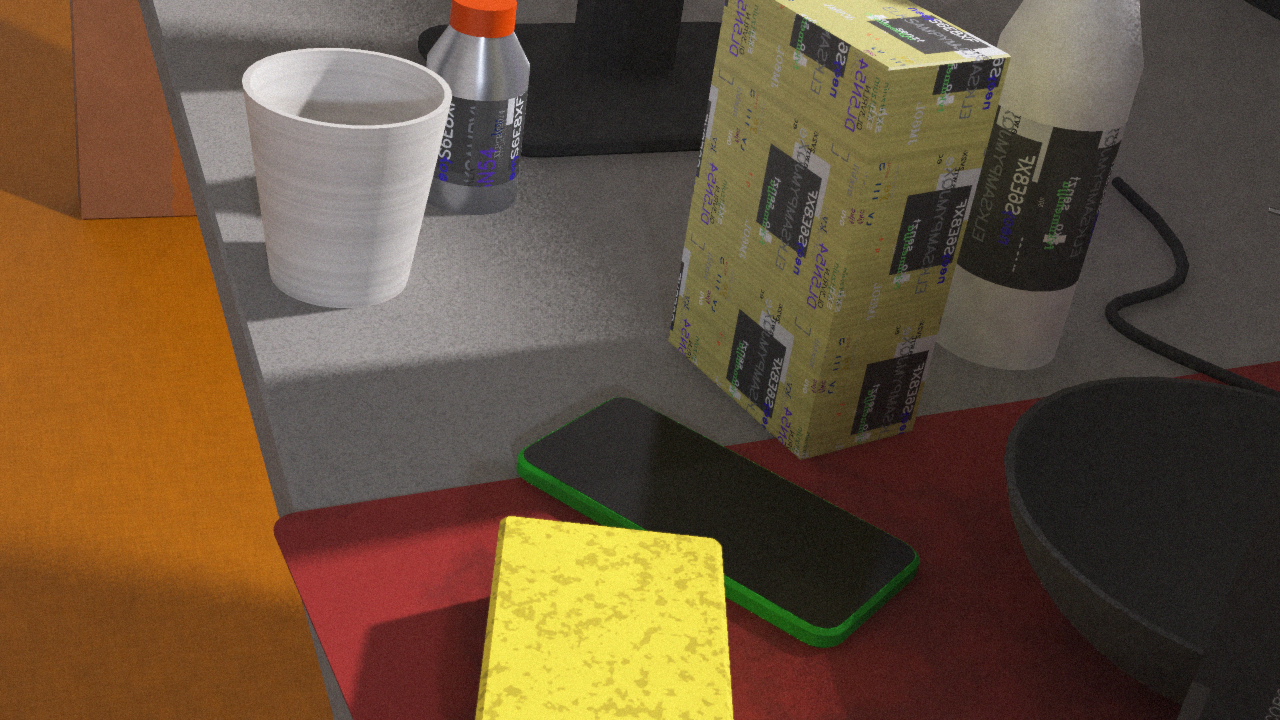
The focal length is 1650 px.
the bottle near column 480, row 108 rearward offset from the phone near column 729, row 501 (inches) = 6
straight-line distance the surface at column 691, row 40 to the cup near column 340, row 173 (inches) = 16
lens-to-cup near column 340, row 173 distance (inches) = 26
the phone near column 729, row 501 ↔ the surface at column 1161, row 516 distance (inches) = 7
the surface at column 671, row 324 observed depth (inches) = 28
